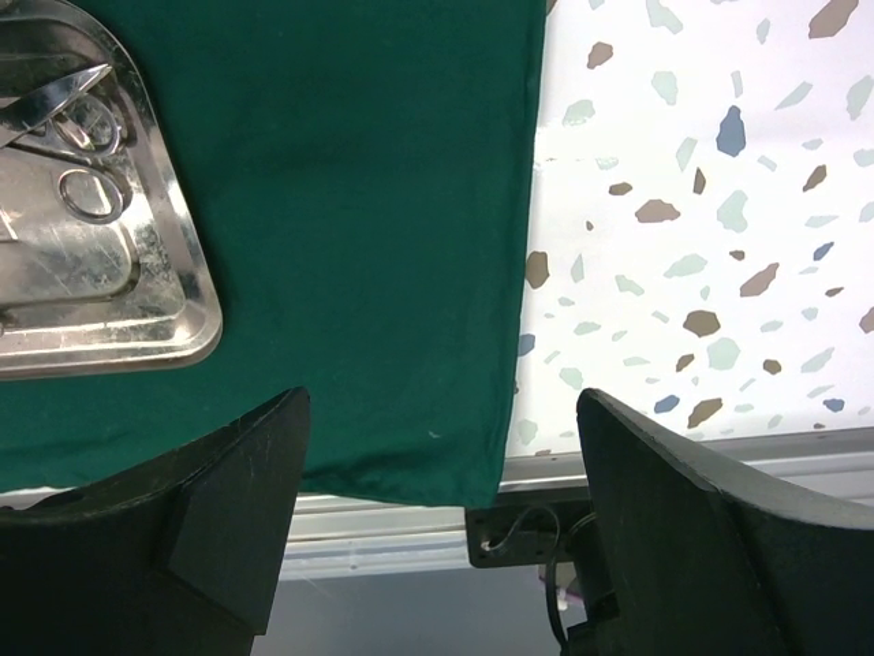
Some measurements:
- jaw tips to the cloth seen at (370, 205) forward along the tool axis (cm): 11.8
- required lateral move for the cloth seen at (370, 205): left
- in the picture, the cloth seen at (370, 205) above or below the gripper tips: above
